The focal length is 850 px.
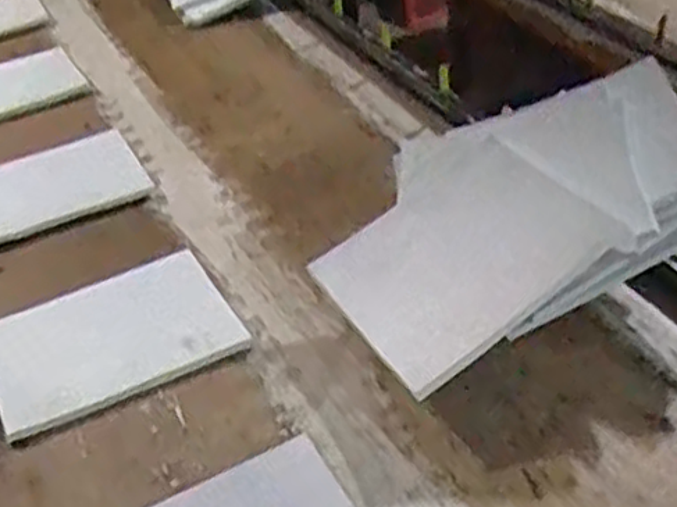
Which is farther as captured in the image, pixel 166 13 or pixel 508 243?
pixel 166 13

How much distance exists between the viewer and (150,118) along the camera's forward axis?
52.80 inches

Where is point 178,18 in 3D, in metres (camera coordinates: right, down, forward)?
(-0.293, -0.431, 1.577)

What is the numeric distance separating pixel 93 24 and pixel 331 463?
1.074m

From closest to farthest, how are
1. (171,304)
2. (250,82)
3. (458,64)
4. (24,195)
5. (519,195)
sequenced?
1. (519,195)
2. (171,304)
3. (24,195)
4. (250,82)
5. (458,64)

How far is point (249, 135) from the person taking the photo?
1.264 m

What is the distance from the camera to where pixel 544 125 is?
966mm

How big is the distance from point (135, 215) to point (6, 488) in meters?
0.415

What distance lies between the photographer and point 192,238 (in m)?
1.099

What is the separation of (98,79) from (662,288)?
95.7 centimetres

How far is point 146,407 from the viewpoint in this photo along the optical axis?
2.909ft

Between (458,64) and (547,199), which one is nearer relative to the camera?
(547,199)

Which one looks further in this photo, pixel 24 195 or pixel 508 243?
pixel 24 195

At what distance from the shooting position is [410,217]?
94.4cm

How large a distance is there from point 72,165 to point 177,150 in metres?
0.148

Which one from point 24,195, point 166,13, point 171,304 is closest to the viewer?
point 171,304

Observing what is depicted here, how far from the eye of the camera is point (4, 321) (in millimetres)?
995

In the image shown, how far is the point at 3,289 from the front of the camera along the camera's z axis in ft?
3.397

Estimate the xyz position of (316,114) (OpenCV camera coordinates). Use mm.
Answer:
(-33, -207, 1271)

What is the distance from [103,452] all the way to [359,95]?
0.719m

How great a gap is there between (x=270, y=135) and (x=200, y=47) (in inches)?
13.64

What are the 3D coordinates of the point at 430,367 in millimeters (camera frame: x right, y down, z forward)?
(87, 108, 808)

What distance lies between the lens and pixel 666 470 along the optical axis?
30.68 inches
